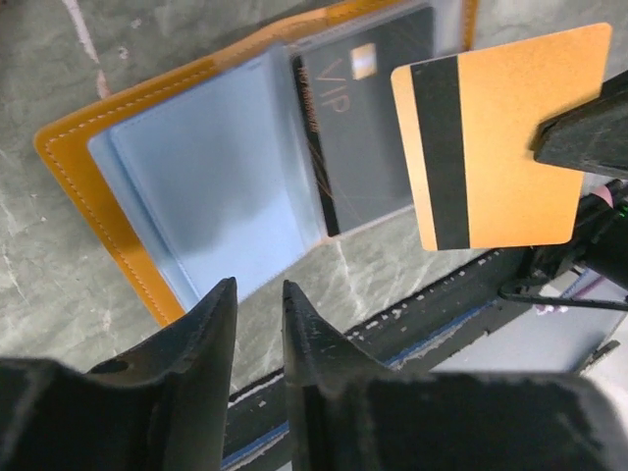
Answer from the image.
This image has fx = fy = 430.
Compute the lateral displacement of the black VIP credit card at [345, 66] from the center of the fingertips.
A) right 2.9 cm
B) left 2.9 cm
A) right 2.9 cm
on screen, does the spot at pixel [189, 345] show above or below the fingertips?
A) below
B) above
A) below
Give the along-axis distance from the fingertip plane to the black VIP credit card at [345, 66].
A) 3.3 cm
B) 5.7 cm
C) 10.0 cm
B) 5.7 cm
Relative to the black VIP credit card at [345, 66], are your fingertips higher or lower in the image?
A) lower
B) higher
A) lower
